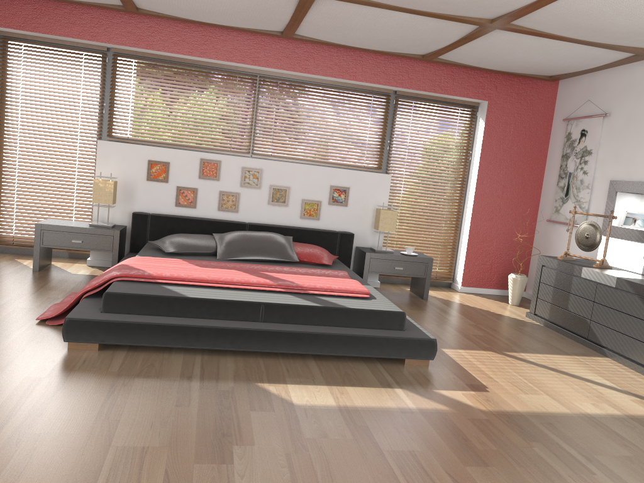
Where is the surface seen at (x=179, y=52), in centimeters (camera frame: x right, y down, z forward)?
(-137, -181, 535)

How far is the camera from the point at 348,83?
585 cm

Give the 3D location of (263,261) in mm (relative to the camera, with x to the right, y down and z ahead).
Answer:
(-512, 178, 4861)

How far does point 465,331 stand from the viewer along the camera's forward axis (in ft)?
14.7

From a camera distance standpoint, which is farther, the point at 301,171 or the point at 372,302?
the point at 301,171

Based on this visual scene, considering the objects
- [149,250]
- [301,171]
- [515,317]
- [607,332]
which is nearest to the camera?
[607,332]

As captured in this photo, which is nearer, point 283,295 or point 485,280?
point 283,295

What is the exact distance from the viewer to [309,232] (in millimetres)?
5537

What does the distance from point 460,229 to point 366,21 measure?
2.83m

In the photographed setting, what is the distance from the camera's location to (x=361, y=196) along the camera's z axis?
19.0 feet

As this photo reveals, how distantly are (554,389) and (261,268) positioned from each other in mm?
2220

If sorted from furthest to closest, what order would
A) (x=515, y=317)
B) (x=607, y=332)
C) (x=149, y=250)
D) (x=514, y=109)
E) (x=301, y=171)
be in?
(x=514, y=109) → (x=301, y=171) → (x=515, y=317) → (x=149, y=250) → (x=607, y=332)

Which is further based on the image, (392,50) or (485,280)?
(485,280)

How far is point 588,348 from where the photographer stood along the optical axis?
443 centimetres

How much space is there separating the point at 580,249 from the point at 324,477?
434 centimetres

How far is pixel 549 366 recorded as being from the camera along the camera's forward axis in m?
3.80

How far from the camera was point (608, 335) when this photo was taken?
4.25 metres

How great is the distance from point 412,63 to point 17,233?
14.2 feet

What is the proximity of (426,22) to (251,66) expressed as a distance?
1991 mm

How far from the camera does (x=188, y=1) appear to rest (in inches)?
170

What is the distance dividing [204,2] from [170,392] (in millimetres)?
3027

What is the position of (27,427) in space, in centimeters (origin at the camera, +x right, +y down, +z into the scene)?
(-116, 73, 220)

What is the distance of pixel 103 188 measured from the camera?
197 inches
